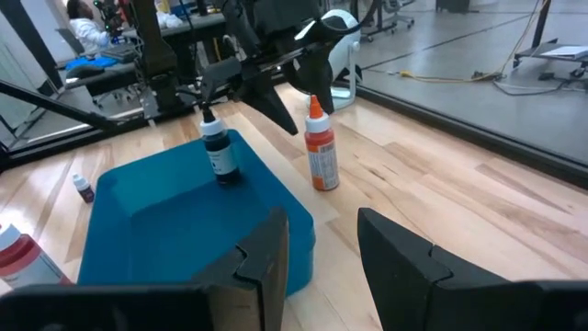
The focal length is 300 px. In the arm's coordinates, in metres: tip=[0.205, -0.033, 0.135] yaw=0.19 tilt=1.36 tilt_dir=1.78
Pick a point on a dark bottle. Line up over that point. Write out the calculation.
Dark bottle: at (219, 151)
Where the gripper would land: below the picture
Error right in the picture ≈ -0.126 m
Error up in the picture ≈ 0.262 m
Picture right, in the arm's axes = (cos(yaw), sin(yaw)) = (cos(0.19), sin(0.19)) = (0.982, 0.189)
Picture up, in the arm's axes = (-sin(yaw), cos(yaw)) = (-0.189, 0.982)
Move = error right × picture right + error up × picture up = -0.126 × (0.982, 0.189) + 0.262 × (-0.189, 0.982) = (-0.173, 0.233) m
Target = tip + move = (0.205, -0.033) + (-0.173, 0.233) = (0.032, 0.200) m
Distance to move = √((-0.173)² + 0.233²) = 0.290 m
Lined up before the move (within 0.02 m)? 0.290 ≥ 0.02, so no
